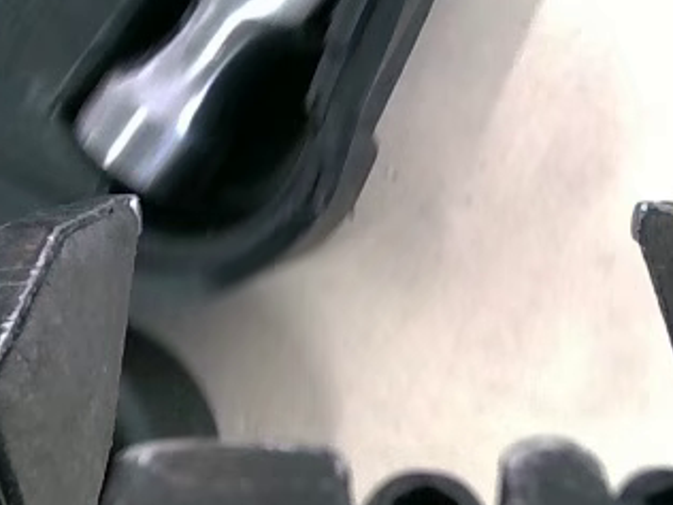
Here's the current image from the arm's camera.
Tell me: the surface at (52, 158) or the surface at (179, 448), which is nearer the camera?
The surface at (179, 448).
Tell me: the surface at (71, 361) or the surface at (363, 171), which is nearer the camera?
The surface at (71, 361).
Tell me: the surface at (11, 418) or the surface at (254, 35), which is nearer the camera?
The surface at (11, 418).
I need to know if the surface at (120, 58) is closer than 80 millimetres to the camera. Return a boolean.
False
